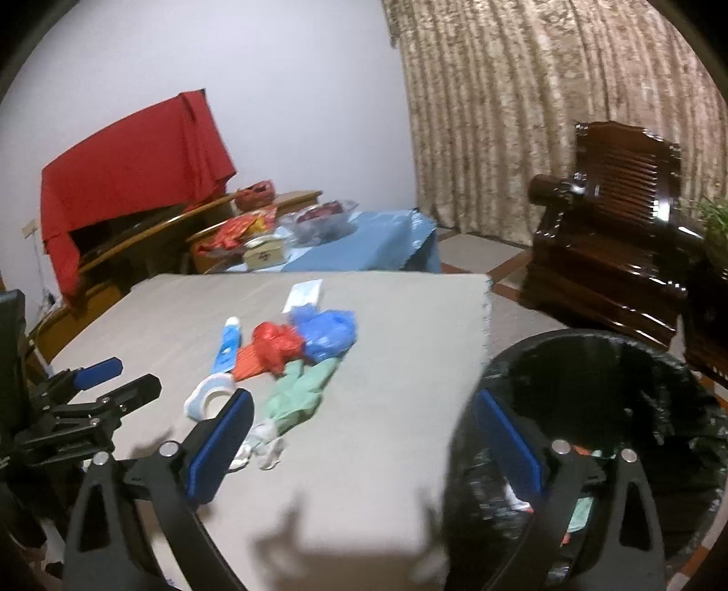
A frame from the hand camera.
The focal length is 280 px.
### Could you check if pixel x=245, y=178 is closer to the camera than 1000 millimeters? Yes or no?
No

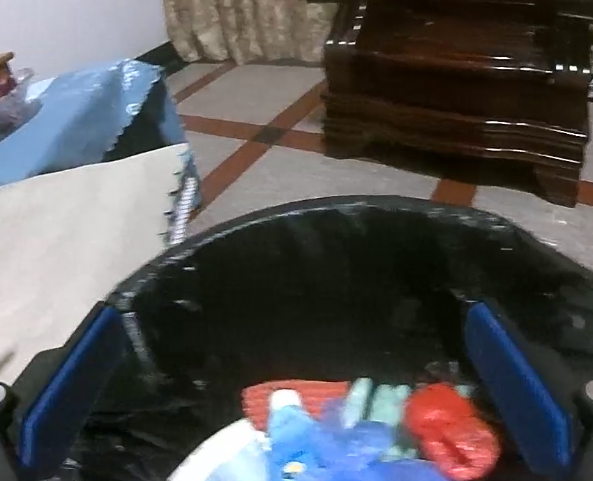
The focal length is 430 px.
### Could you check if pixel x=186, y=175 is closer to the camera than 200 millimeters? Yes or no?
No

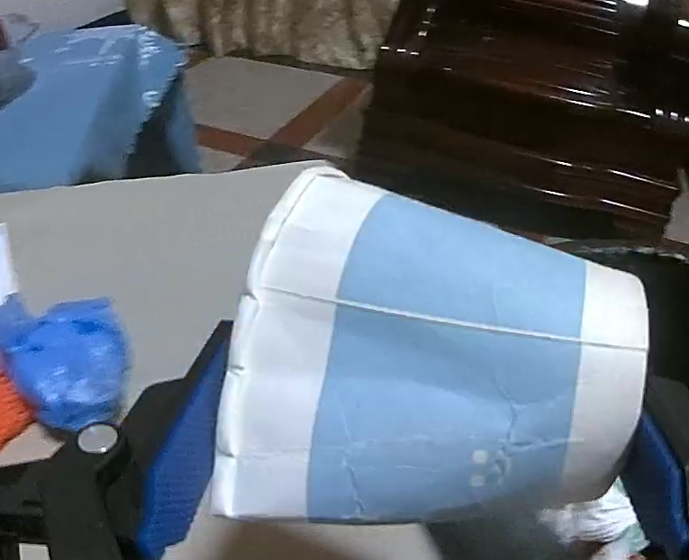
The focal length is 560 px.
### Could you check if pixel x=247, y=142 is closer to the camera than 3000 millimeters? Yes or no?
Yes

